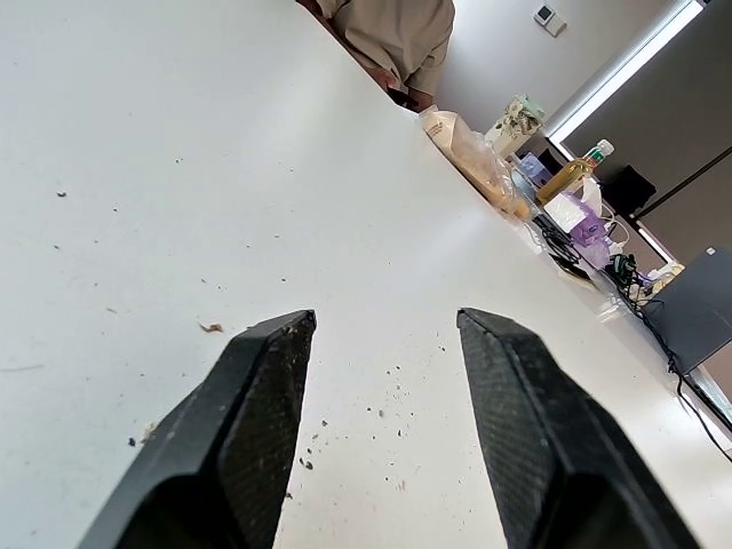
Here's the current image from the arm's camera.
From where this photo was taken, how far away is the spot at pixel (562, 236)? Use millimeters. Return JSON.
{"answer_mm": 741}

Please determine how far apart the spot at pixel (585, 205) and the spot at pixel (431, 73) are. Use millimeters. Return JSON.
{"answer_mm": 684}

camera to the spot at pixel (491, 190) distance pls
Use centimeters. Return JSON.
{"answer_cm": 50.6}

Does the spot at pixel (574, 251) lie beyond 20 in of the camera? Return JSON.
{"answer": true}

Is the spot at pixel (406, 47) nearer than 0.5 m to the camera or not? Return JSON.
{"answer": false}

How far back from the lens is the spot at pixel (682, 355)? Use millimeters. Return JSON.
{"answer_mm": 713}

